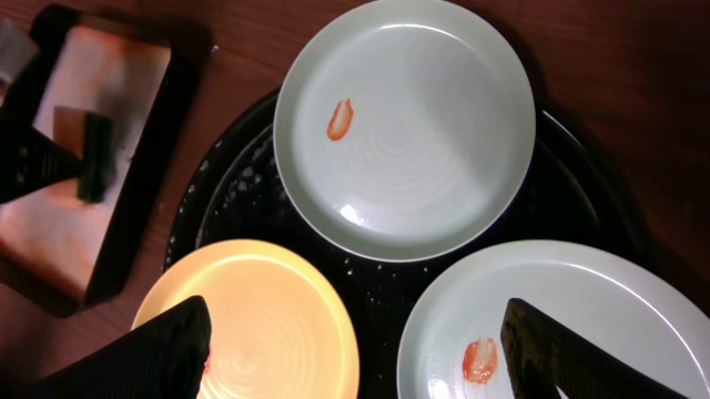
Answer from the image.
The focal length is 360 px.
left or right of the gripper, the yellow plate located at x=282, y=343? -> Left.
Tell me whether the hand should shift up or down, as the wrist camera sees it, to point at the yellow plate. -> Down.
